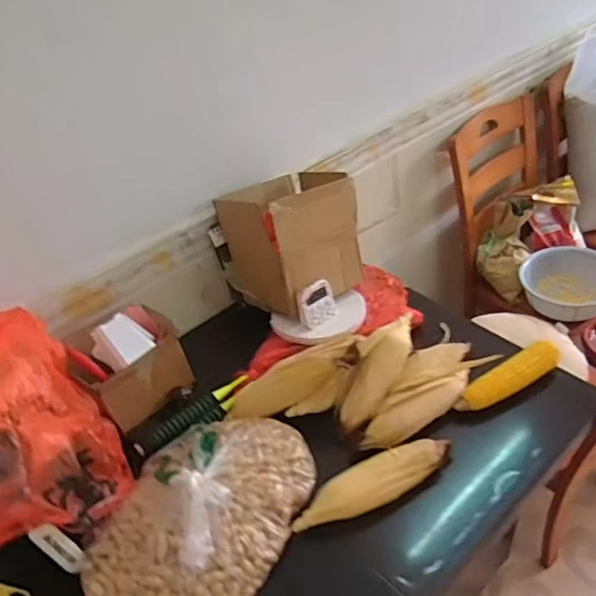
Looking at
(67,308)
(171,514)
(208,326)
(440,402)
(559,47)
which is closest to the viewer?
(171,514)

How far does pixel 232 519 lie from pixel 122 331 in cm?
36.4

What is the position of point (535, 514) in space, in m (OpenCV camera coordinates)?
(0.629, 0.576, 1.355)

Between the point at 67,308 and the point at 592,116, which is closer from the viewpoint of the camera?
the point at 67,308

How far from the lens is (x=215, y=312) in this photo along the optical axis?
1.220 m

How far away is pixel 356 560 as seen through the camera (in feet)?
2.680

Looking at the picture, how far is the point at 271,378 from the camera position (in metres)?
0.999

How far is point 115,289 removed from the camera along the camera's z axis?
1.115 meters

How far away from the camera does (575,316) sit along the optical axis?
141.1 centimetres

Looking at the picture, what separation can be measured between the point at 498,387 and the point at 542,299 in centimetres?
64.8

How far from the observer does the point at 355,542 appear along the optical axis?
0.824 meters

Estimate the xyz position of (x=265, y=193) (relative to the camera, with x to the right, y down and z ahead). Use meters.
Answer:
(-0.061, -0.207, 1.200)

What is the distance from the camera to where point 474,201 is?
1.574 m

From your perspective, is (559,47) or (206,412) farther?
(559,47)

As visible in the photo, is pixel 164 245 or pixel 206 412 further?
pixel 164 245

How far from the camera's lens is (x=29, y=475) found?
0.777m

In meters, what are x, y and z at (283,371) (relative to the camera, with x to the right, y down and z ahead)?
(-0.024, 0.133, 0.990)

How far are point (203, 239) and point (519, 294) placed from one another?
3.003 ft

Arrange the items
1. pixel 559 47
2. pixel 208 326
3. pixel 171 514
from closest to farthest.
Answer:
pixel 171 514
pixel 208 326
pixel 559 47

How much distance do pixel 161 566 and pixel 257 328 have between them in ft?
1.858

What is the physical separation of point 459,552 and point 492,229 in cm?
105.6

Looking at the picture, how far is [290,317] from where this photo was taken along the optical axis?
111.0cm

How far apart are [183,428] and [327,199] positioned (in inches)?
19.33
